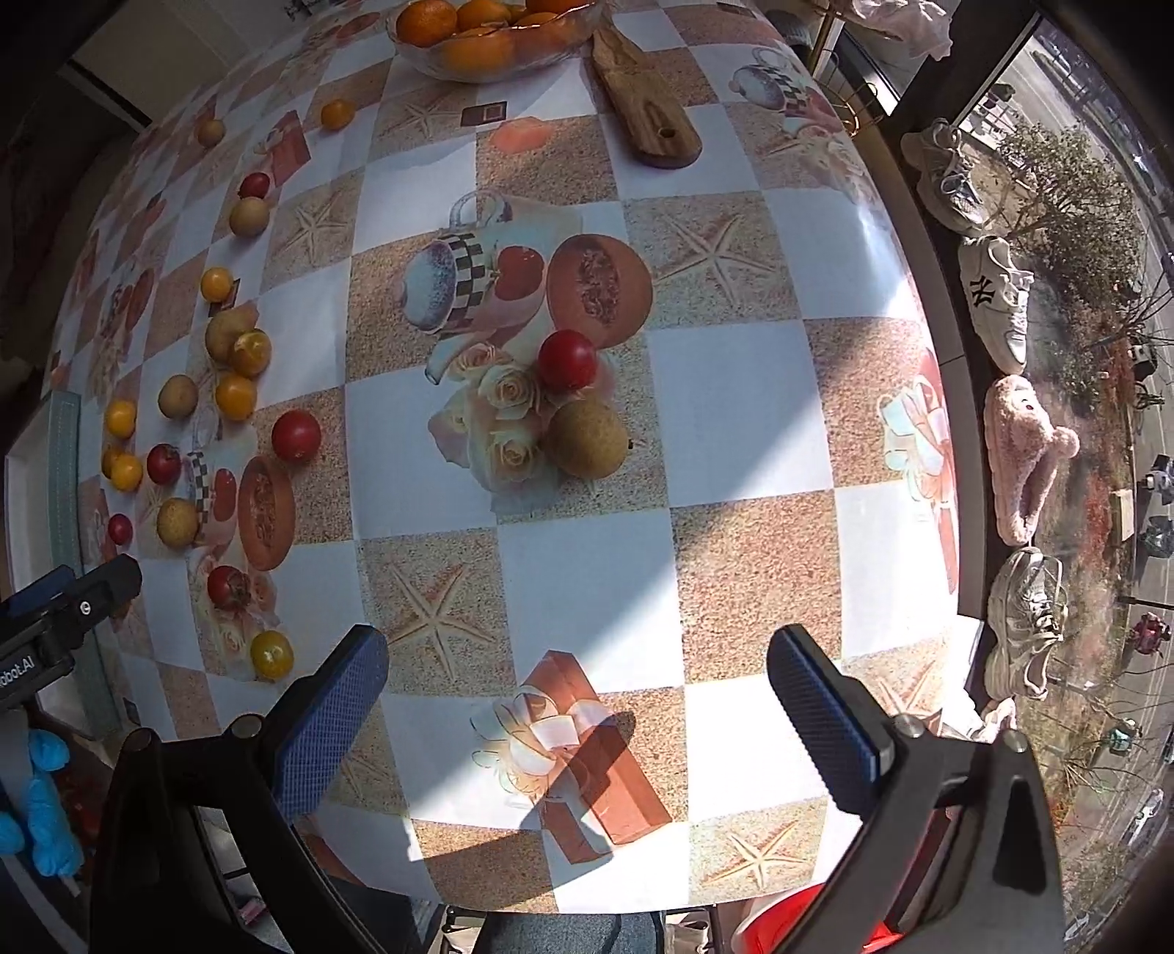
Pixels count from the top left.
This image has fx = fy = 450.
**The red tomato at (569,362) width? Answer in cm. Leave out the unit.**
2.1

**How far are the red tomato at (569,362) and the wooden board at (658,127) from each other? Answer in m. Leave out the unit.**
0.134

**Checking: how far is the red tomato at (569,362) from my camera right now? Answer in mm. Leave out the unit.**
148

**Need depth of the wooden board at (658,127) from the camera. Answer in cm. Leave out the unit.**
15.4

